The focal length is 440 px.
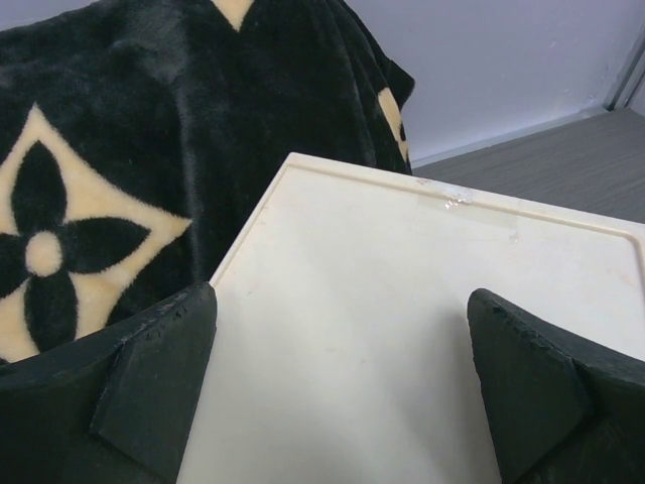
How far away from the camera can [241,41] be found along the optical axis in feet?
0.945

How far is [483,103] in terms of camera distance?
619 mm

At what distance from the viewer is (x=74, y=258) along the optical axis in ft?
0.794

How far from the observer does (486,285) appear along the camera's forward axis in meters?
0.156

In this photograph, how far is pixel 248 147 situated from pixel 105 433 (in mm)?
210

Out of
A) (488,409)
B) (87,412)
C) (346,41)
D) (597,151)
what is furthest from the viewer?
(597,151)

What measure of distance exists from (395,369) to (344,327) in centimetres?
2.3

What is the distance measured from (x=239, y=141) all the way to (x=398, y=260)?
0.483 feet

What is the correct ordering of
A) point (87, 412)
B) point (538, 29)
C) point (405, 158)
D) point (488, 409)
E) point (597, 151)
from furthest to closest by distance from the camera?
point (597, 151) → point (538, 29) → point (405, 158) → point (488, 409) → point (87, 412)

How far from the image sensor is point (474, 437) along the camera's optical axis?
12.4cm

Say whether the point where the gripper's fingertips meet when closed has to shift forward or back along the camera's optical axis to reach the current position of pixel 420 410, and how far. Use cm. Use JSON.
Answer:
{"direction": "back", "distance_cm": 1.8}

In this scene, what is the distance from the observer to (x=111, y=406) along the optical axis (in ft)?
0.277

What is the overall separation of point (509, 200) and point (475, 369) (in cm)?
7.7

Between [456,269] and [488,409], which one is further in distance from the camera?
[456,269]

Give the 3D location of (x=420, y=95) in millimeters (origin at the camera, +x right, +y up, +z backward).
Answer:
(129, 191, -563)

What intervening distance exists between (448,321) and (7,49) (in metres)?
0.293

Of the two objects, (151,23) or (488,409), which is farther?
(151,23)

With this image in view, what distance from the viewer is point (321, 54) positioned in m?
0.308

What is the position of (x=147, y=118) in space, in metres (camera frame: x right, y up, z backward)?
(-0.103, 0.073, -0.264)

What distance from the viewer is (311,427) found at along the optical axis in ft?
0.432

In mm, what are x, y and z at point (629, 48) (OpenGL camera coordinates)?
(489, 308, -662)

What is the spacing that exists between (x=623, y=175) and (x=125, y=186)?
0.654m

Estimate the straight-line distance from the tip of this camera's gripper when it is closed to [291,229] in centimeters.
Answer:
4.6

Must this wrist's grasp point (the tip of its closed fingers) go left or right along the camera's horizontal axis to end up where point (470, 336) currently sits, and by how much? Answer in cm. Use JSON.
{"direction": "right", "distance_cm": 4.4}

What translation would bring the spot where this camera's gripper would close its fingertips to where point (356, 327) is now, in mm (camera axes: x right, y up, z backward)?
(6, -11, -2)

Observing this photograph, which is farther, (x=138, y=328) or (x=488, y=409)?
(x=488, y=409)

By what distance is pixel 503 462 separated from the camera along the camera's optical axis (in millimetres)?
111
